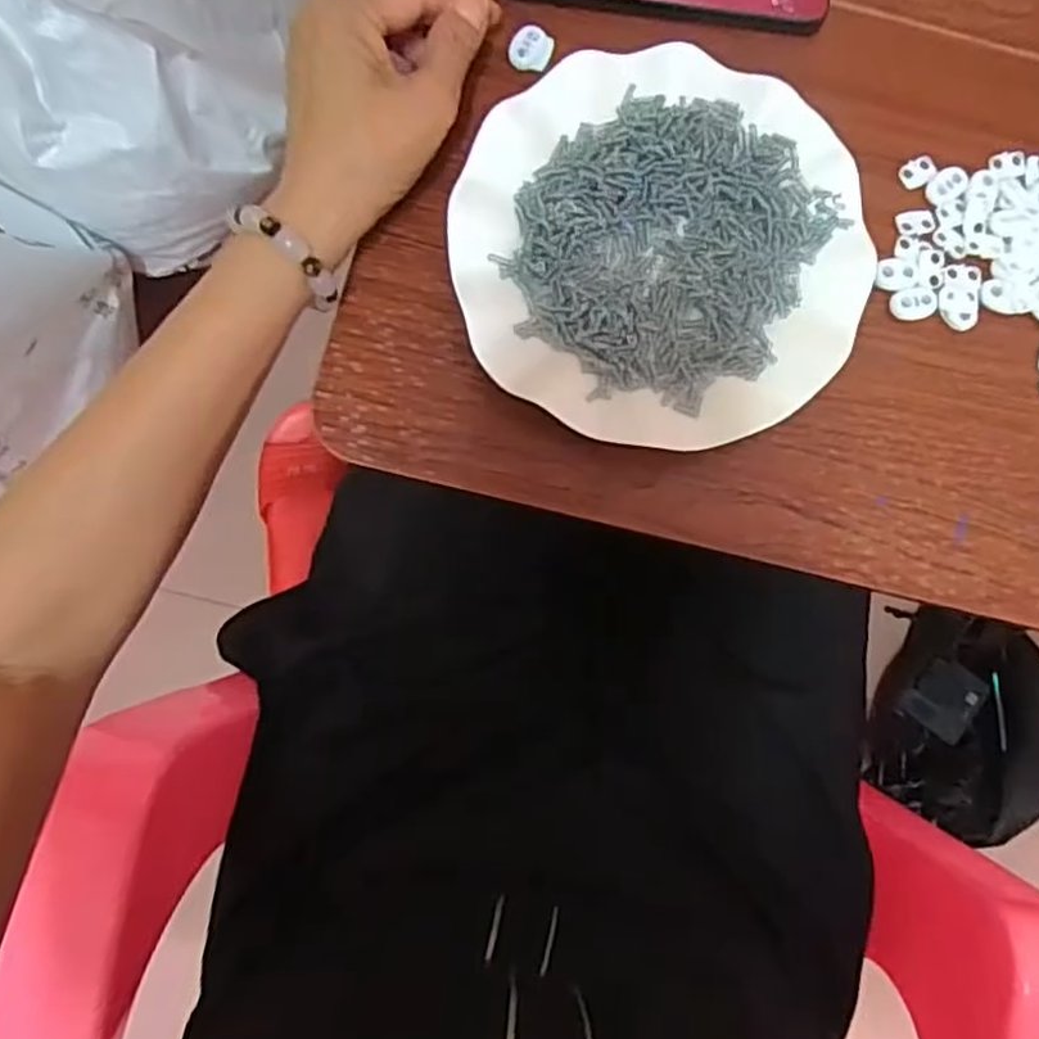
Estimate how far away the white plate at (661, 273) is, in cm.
36.3
